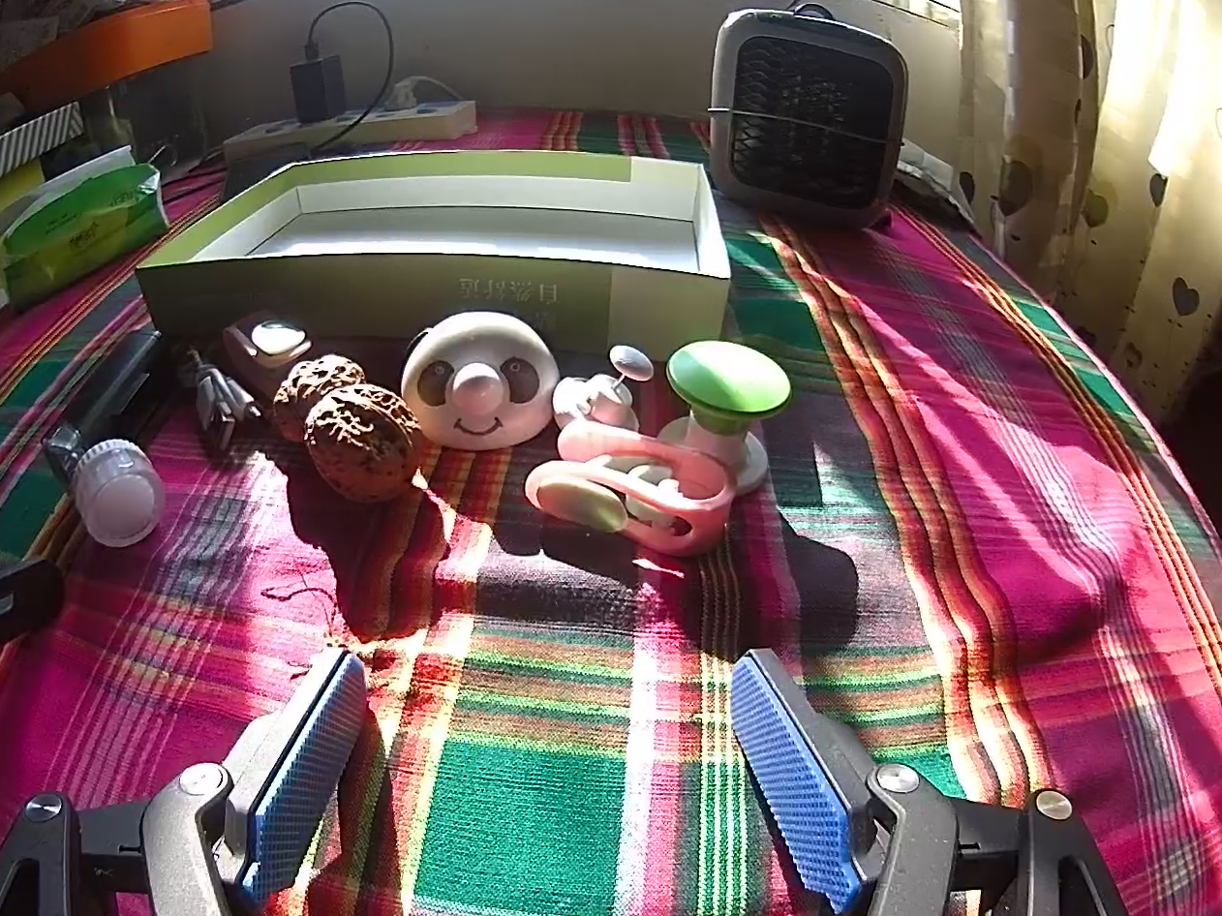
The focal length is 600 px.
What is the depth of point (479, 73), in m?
0.53
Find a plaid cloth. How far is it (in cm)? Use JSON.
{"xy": [980, 556], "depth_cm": 14.2}
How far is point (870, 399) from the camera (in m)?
0.19
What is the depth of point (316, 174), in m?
0.30
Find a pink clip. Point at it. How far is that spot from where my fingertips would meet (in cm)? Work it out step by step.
Where the fingertips would meet: at (548, 669), depth ≈ 12.9 cm
Pink clip: at (582, 486), depth ≈ 14.2 cm
Forward = object depth − fingertip depth = 14.2 − 12.9 = 1.3 cm
Right of the fingertips ≈ 0.8 cm
Down from the fingertips ≈ -4.1 cm
Straight-line distance = √(forward² + right² + down²) = √(1.3² + 0.8² + (-4.1)²) = 4.4 cm
